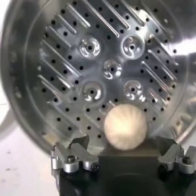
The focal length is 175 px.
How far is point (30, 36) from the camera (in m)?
0.261
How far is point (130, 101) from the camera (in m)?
0.317
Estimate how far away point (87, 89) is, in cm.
29.9
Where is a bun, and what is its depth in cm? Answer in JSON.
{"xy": [125, 125], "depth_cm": 27.4}
